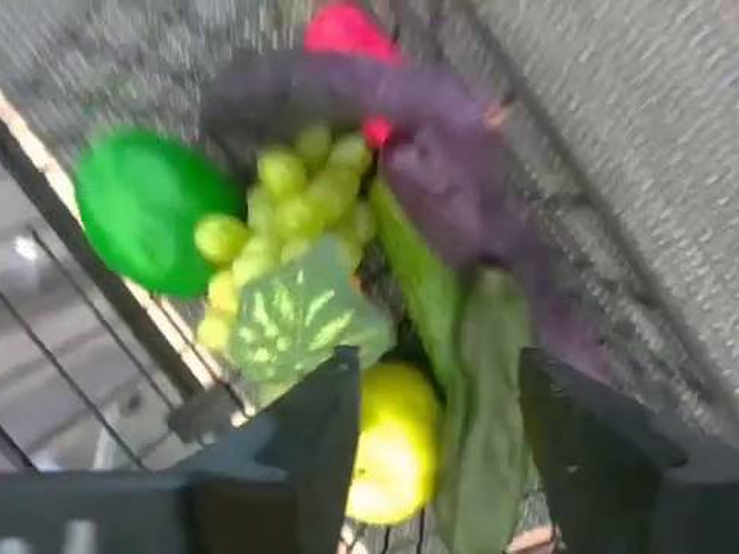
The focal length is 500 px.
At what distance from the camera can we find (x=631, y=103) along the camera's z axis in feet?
0.667

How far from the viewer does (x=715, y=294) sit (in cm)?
21.5

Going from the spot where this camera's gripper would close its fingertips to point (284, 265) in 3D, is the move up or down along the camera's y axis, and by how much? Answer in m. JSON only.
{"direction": "up", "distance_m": 0.023}

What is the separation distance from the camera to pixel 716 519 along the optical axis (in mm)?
48

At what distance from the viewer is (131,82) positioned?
0.271 metres

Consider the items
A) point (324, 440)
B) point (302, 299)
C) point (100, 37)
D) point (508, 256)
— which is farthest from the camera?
point (100, 37)

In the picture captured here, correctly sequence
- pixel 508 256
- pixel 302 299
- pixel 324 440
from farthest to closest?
pixel 508 256 → pixel 302 299 → pixel 324 440

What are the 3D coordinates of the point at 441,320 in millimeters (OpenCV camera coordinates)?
(32, 19, 221)

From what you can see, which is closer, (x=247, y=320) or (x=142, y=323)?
(x=247, y=320)

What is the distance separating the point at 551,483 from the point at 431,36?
0.642 ft

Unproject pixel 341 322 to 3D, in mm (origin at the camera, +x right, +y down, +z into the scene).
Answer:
(-9, 15, 161)

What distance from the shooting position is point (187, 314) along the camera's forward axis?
306mm

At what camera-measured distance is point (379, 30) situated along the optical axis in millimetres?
211

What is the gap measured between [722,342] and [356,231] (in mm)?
176

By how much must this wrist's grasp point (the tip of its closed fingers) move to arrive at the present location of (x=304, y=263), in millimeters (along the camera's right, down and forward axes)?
(-38, -23, 54)

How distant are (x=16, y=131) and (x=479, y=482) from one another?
1.057 ft

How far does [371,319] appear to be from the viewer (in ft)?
0.539

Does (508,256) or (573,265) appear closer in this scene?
(508,256)

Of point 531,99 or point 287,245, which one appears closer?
point 287,245

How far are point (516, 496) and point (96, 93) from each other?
296 mm

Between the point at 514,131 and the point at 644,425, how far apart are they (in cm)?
17.8

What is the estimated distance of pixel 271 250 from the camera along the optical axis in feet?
0.599

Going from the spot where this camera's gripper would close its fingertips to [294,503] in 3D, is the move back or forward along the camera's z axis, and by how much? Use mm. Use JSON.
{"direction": "back", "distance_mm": 49}

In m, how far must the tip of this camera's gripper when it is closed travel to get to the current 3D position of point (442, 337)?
0.116

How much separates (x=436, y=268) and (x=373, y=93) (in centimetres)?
9.0

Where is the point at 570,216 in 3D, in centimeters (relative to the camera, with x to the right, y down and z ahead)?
(9.2, -2.8, 22.4)

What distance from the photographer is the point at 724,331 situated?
0.715 ft
